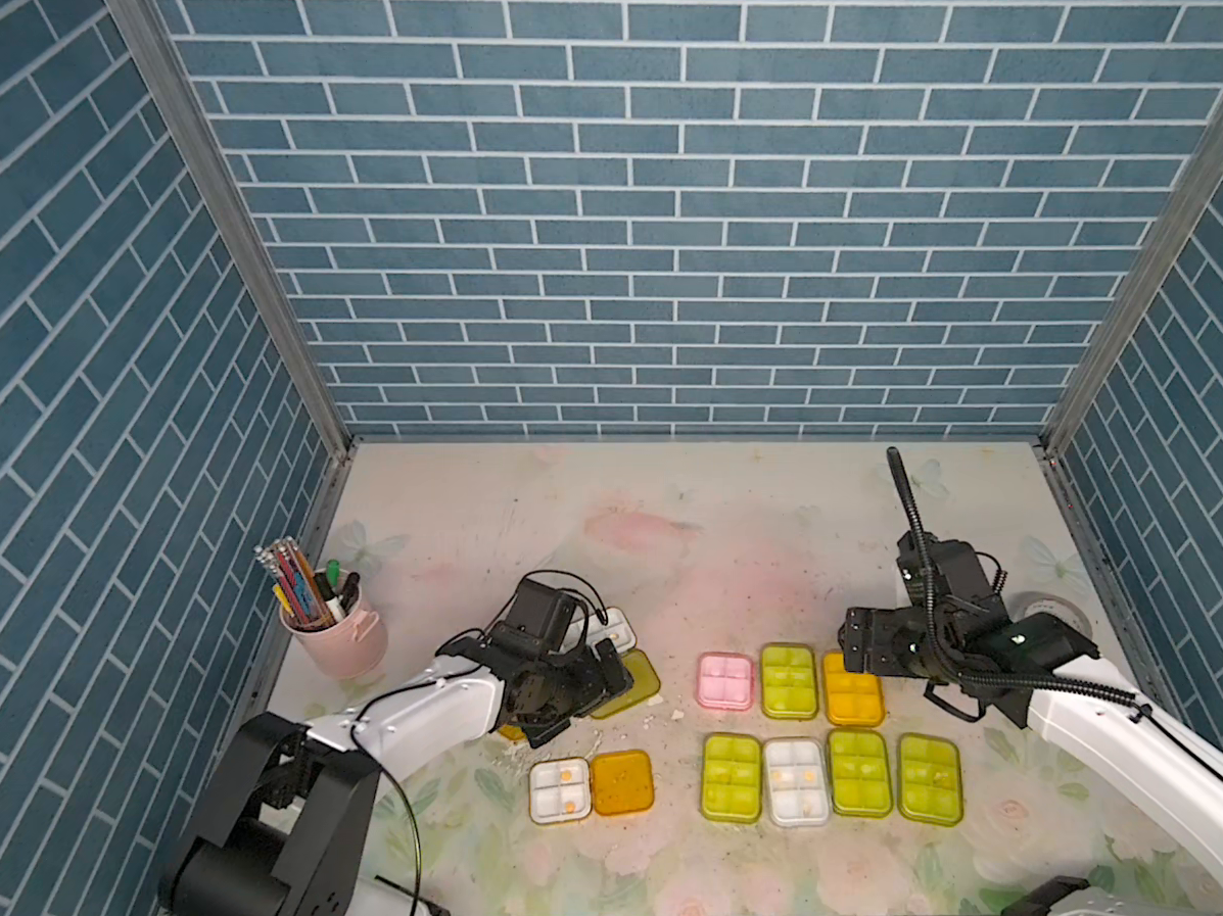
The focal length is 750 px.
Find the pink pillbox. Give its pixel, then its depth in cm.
(722, 682), 94.9 cm
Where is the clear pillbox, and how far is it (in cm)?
(795, 769), 88.0 cm
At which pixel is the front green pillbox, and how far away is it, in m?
(732, 762), 0.882 m
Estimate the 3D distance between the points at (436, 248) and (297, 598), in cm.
48.7
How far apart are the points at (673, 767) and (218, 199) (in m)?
0.883
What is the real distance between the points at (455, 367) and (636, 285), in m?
0.318
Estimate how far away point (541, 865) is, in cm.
82.6
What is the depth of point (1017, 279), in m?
1.042
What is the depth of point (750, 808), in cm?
85.3
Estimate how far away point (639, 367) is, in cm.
116.1
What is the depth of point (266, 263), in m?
1.005
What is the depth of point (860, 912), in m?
0.797
